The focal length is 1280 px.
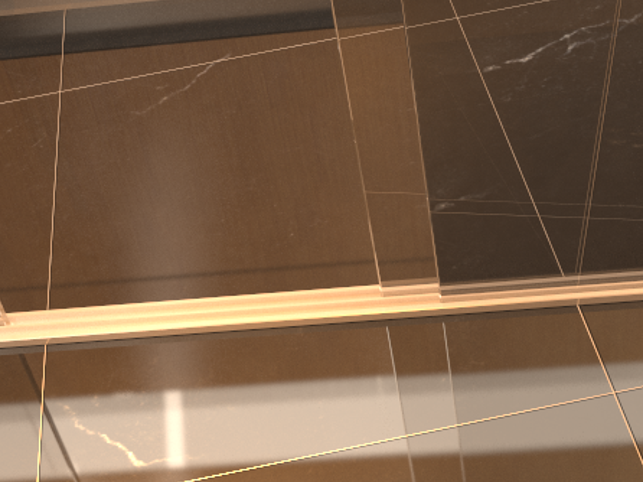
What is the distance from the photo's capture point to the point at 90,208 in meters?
2.81

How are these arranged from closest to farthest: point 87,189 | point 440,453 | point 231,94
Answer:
point 440,453
point 87,189
point 231,94

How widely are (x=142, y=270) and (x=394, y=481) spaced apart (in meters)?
0.79

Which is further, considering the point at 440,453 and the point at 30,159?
the point at 30,159

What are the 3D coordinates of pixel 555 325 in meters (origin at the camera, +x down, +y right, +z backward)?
(0.15, 0.43, -2.31)

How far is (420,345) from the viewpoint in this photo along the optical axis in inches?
91.5

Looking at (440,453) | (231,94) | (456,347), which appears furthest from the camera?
(231,94)

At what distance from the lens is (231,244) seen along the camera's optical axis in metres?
2.64

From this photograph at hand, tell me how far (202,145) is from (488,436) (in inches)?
43.7

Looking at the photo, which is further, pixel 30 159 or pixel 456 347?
pixel 30 159

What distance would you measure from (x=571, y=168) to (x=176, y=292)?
0.84 metres

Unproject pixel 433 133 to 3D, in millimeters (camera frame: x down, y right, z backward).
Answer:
(-179, 187, -2129)

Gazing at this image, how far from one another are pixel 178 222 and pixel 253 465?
72cm

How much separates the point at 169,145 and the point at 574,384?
1.19 meters

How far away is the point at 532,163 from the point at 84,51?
157 cm

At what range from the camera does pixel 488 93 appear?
207 cm

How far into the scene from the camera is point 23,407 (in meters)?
2.37

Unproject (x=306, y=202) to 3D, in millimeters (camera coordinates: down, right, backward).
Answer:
(-80, -31, -2704)

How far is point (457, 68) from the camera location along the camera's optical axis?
204 cm

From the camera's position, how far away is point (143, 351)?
7.98 feet

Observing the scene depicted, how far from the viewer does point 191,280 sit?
2.57 m

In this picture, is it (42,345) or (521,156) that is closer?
(521,156)

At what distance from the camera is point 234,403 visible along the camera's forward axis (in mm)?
2287
